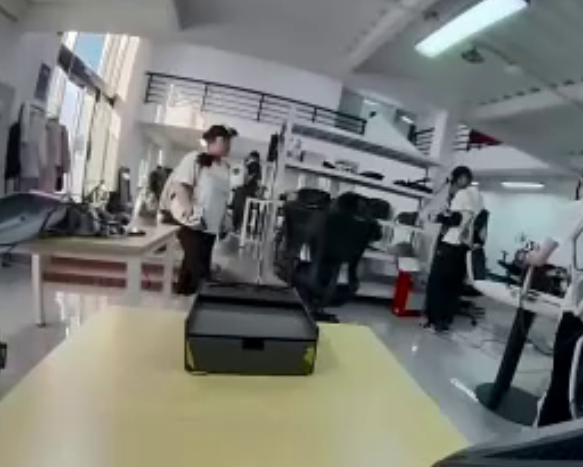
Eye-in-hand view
From where the picture was taken, the point at 324,388 is about 12.1 ft away.
Between the point at 247,338 and the point at 155,402, the nearer to the camera turns out to be the point at 155,402.
The Euclidean distance from the point at 247,338 to the point at 304,402 measures 3.2 ft.
The distance from the camera to the point at 390,402 is 11.3 ft.
The Euclidean distance from the point at 85,413 to the point at 390,402 measures 10.2 ft.
Of the point at 85,413 and the point at 304,402, the one nearer the lens is the point at 85,413.
The range from the camera to the point at 326,251 is 55.9 ft.
The real-world distance between the point at 324,388 and the point at 326,251 is approximately 44.1 ft.
